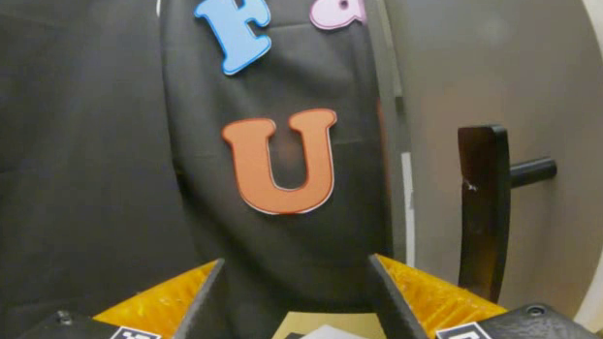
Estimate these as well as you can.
How long would a straight line from point (319,323) to point (410,138) be (inches)? A rough figure will do.
Answer:
29 inches
Tell me the distance from the viewpoint to point (328,322). In inches, please. A rough figure will do.
Answer:
31 inches
Checking: how far is point (319,323) from my camera right now (inches)? A rough figure will do.
Answer:
32 inches
